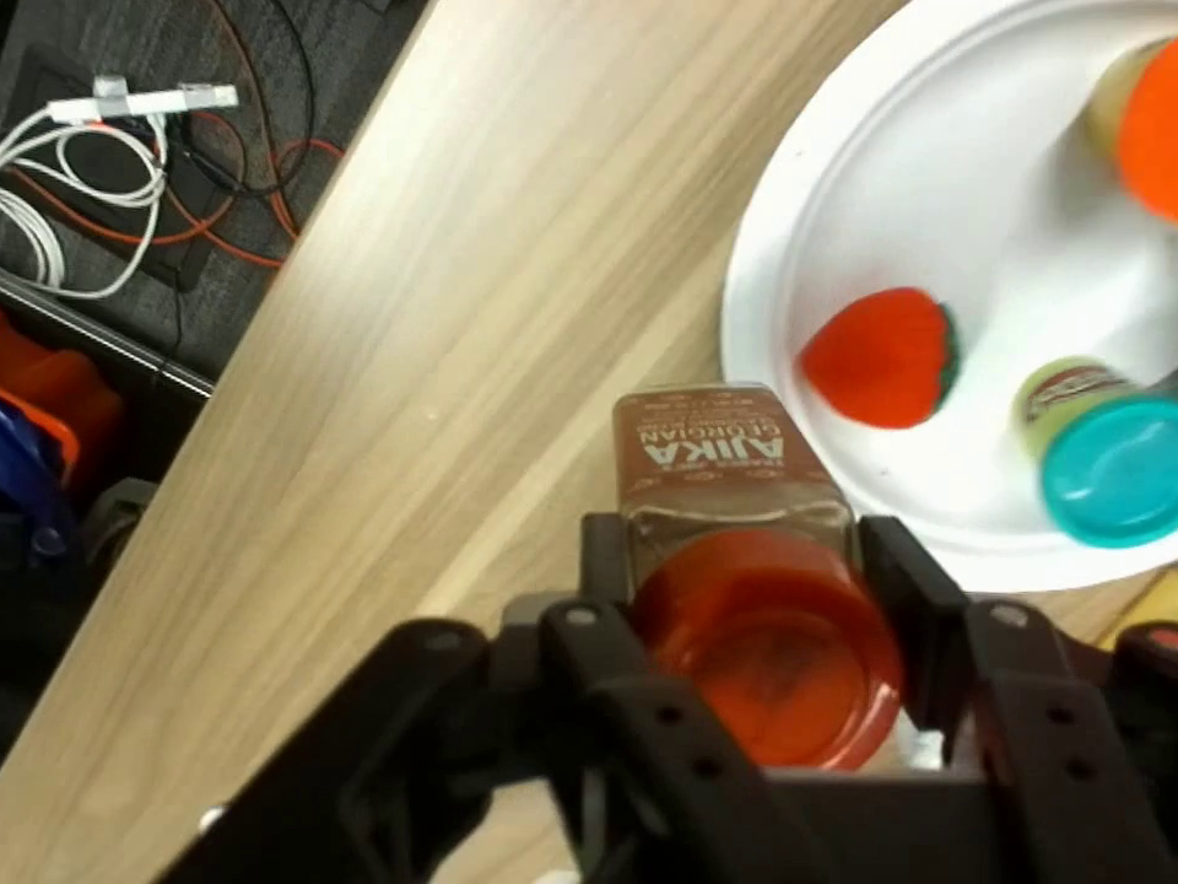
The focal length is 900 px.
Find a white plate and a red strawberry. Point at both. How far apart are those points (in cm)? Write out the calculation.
White plate: pixel (772, 283), depth ≈ 28.9 cm
Red strawberry: pixel (884, 356), depth ≈ 30.1 cm
Offset in the image plane ≈ 4.6 cm
Depth offset = 30.1 - 28.9 = 1.2 cm
Total distance = √(offset in the image plane² + depth offset²) = √(4.6² + 1.2²) = 4.8 cm
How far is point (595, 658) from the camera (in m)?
0.12
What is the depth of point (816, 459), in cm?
17.7
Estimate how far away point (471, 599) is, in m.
0.39
